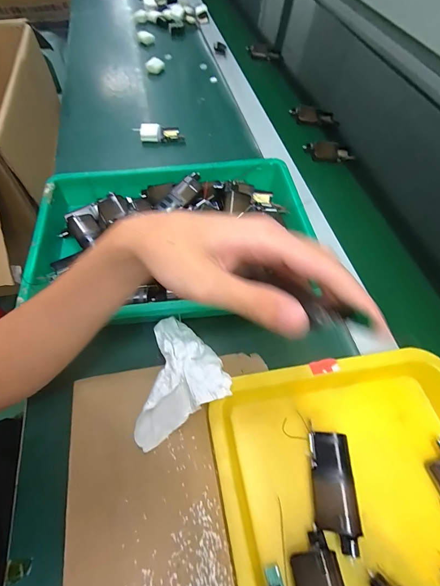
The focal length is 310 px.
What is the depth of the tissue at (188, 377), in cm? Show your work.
Endpoints: (161, 320), (161, 444)
Real size ≈ 13.7 cm
Apparent size = 444 - 320 = 124 px
Depth = focal length × real size / apparent size = 310 × 13.7 / 124 = 34.2 cm
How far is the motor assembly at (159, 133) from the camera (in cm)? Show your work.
Endpoints: (134, 131), (179, 131)
Real size ≈ 9.1 cm
Apparent size = 179 - 134 = 45 px
Depth = focal length × real size / apparent size = 310 × 9.1 / 45 = 62.7 cm
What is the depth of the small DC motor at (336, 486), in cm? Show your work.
Endpoints: (324, 432), (344, 555)
Real size ≈ 11.5 cm
Apparent size = √((344 - 324)² + (555 - 432)²) = 125 px
Depth = focal length × real size / apparent size = 310 × 11.5 / 125 = 28.5 cm
